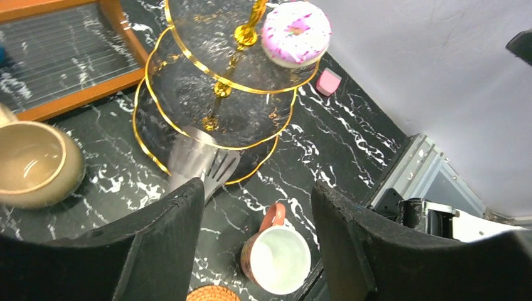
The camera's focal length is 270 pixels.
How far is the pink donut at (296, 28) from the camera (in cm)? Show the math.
Real span ≈ 6.9 cm
Edges: (261, 34), (330, 34)
Apparent span = 330 - 261 = 69 px
Distance from the camera = focal length * real span / apparent span = 270 * 6.9 / 69 = 27.0 cm
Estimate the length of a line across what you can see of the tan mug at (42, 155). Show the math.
Real span ≈ 9.7 cm
Edges: (42, 123), (42, 206)
Apparent span = 206 - 123 = 83 px
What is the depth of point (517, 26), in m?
0.420
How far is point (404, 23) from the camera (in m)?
0.516
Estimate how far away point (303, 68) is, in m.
0.270
